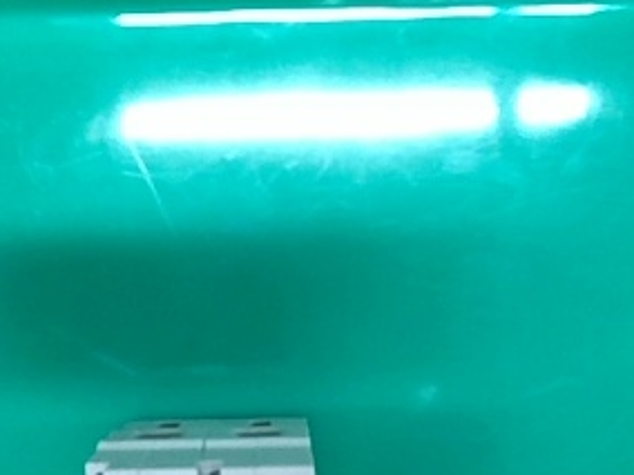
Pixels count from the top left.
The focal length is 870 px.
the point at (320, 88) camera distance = 16 centimeters.
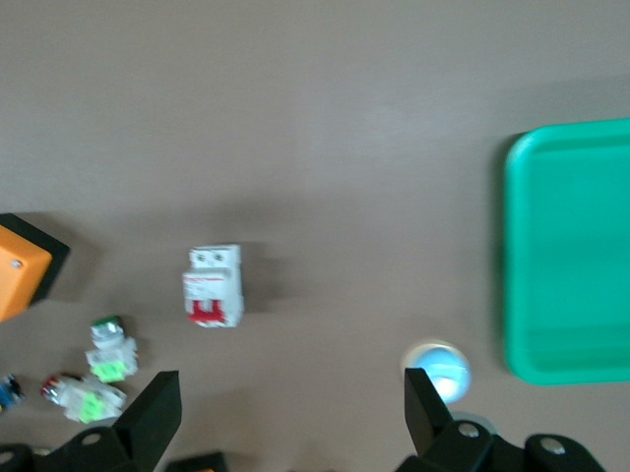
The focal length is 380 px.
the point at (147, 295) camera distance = 42 centimeters.
